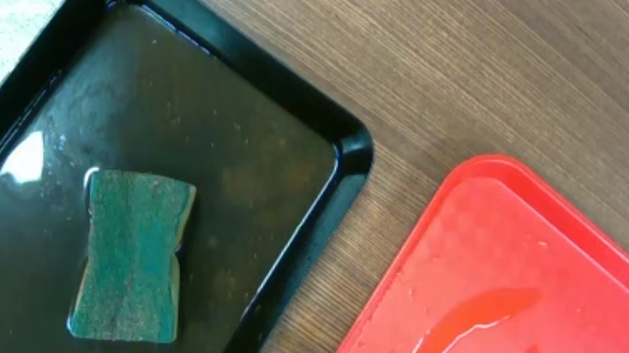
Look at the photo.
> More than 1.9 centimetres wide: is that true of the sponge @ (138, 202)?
yes
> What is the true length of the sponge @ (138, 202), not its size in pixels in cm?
~9.1 centimetres
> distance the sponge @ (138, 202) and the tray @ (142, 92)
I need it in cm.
~7.1 centimetres
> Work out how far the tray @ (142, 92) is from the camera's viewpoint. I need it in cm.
~32.0 centimetres
